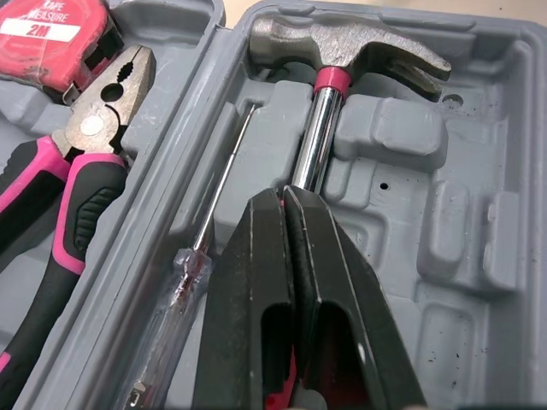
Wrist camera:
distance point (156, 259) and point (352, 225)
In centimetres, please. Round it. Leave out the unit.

6

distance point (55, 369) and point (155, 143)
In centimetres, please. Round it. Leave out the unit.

7

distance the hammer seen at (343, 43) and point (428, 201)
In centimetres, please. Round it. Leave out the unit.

6

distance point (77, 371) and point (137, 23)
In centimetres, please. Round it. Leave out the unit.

15

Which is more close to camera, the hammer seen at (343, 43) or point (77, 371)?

point (77, 371)

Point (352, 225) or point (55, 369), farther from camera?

point (352, 225)

